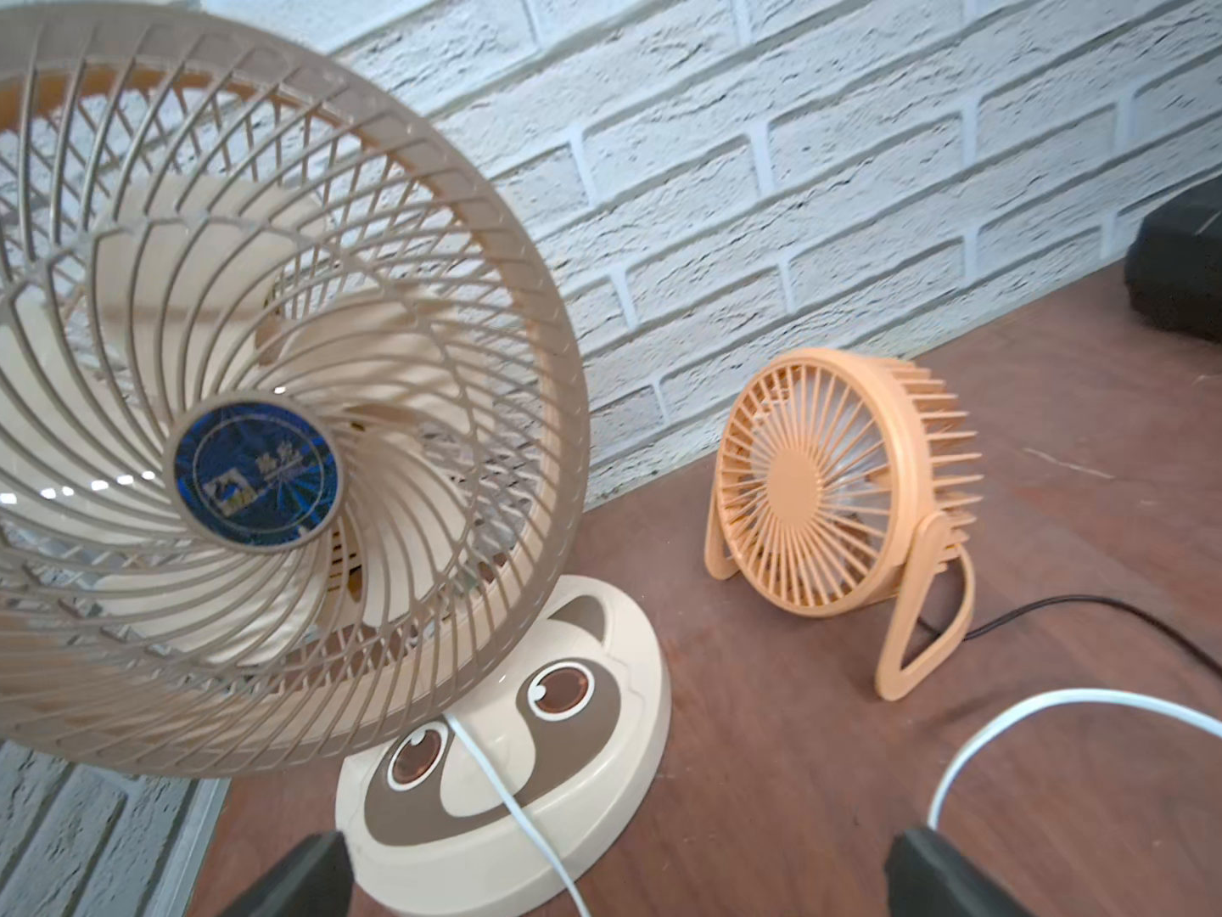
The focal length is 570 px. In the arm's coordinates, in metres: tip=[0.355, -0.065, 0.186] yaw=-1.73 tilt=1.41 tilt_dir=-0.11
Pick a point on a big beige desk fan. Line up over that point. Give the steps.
Big beige desk fan: at (188, 458)
Where the gripper would land: below the picture
Error right in the picture ≈ -0.127 m
Error up in the picture ≈ 0.109 m
Picture right, in the arm's axes = (cos(yaw), sin(yaw)) = (cos(-1.73), sin(-1.73)) = (-0.159, -0.987)
Picture up, in the arm's axes = (-sin(yaw), cos(yaw)) = (0.987, -0.159)
Move = error right × picture right + error up × picture up = -0.127 × (-0.159, -0.987) + 0.109 × (0.987, -0.159) = (0.128, 0.108) m
New position = tip + move = (0.355, -0.065) + (0.128, 0.108) = (0.483, 0.043) m
Distance to move = √(0.128² + 0.108²) = 0.167 m
Already lined up (within 0.02 m)? 0.167 ≥ 0.02, so no
